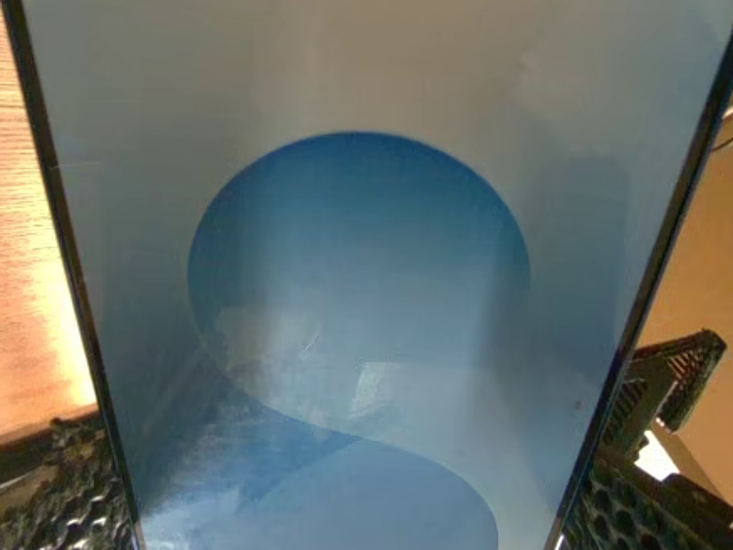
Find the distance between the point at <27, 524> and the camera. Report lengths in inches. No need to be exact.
The camera is separated from the point at <27, 524> by 3 in.
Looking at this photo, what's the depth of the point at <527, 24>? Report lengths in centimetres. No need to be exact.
Along the camera's viewing axis, the point at <527, 24> is 6 cm out.
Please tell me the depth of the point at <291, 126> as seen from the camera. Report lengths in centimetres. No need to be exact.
The point at <291, 126> has a depth from the camera of 7 cm.
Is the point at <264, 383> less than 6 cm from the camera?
No
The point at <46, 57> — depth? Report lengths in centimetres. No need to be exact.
From the viewpoint of this photo, the point at <46, 57> is 6 cm away.
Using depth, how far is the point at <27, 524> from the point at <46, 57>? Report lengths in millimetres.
Measured point to point, the point at <27, 524> and the point at <46, 57> are 60 mm apart.
